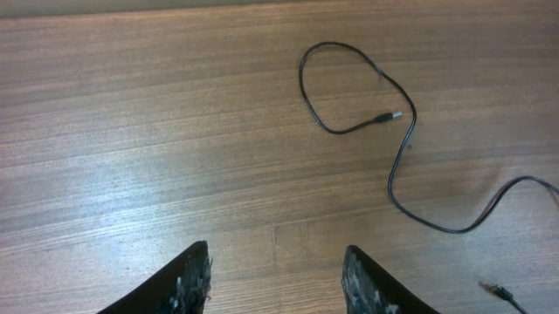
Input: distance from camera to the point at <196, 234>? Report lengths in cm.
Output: 30.3 cm.
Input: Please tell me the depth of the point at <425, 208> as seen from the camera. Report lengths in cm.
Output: 32.2 cm.
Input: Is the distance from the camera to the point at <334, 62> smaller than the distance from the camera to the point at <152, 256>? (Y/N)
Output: N.
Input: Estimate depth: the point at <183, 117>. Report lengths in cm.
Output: 32.9 cm.
